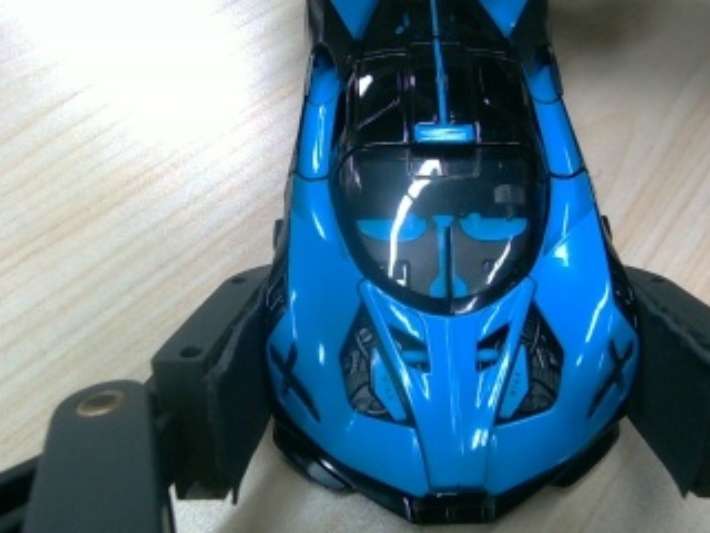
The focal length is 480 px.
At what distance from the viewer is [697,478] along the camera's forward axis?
62 mm

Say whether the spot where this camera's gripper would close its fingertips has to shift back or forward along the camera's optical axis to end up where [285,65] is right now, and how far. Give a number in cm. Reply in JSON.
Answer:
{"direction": "forward", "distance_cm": 4.6}

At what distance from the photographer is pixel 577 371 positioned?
7.2 centimetres

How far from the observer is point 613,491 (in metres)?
0.09

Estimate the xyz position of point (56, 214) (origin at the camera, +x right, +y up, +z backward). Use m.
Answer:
(-0.078, 0.014, -0.134)

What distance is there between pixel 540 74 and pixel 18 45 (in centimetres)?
17.1

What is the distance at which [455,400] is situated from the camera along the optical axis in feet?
0.24

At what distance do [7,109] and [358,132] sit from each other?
0.413 feet

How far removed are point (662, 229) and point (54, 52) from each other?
0.20m

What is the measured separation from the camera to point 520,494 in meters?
0.07

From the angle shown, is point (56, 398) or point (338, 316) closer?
point (338, 316)

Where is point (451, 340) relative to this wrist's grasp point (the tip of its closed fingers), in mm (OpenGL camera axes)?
(-4, -4, 37)

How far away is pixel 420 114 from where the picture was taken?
8.7 centimetres

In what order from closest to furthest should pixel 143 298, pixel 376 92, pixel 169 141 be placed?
1. pixel 376 92
2. pixel 143 298
3. pixel 169 141

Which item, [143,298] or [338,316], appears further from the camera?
[143,298]

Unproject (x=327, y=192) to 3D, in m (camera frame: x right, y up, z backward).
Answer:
(-0.005, 0.014, -0.091)

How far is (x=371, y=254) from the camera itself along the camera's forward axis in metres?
0.08

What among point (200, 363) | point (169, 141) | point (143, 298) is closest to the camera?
point (200, 363)

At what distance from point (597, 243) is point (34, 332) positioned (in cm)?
12.3

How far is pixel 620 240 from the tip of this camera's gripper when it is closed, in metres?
0.05

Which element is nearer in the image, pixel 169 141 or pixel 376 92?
pixel 376 92

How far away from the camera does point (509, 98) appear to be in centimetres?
9.0

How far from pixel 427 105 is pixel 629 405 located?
0.210ft

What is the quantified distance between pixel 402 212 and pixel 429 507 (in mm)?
47

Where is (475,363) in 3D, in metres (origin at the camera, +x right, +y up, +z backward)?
(0.019, -0.015, -0.074)

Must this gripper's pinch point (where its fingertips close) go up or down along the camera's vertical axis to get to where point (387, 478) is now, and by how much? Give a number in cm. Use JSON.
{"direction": "down", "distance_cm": 2.4}

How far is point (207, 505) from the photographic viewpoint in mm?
90
